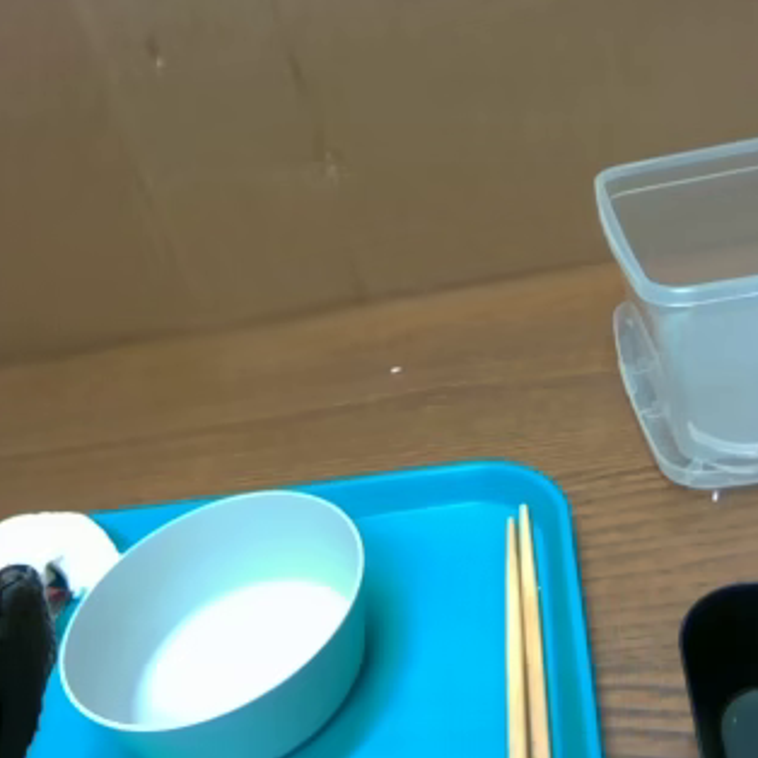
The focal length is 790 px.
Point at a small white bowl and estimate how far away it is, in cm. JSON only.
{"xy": [216, 628], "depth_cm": 34.8}
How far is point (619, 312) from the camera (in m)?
0.534
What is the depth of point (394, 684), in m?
0.310
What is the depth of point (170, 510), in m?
0.424
